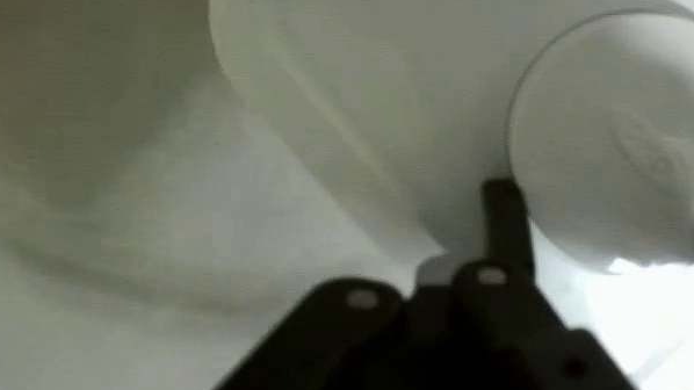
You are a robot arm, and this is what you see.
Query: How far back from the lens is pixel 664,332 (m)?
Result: roughly 0.179 m
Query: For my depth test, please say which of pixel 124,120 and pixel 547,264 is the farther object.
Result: pixel 124,120
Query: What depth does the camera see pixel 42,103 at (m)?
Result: roughly 0.259 m
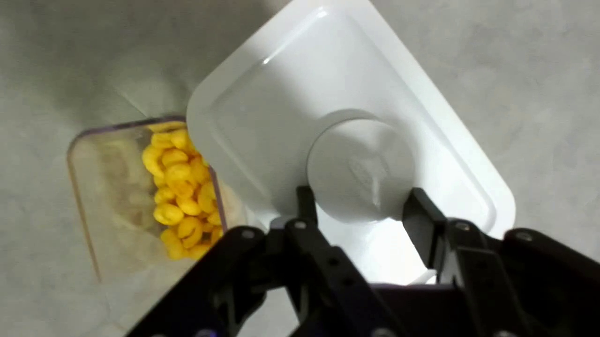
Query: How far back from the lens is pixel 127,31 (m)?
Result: roughly 0.369 m
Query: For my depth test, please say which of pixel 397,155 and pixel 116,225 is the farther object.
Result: pixel 116,225
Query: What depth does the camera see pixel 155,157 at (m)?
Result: roughly 0.355 m
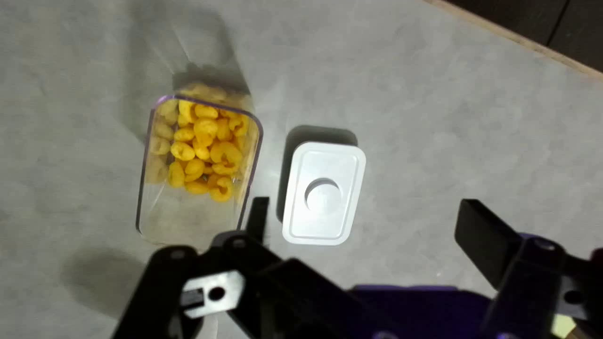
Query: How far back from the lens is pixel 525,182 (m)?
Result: roughly 0.576 m
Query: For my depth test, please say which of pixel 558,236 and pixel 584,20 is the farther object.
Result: pixel 584,20
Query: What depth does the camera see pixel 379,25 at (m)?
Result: roughly 0.447 m
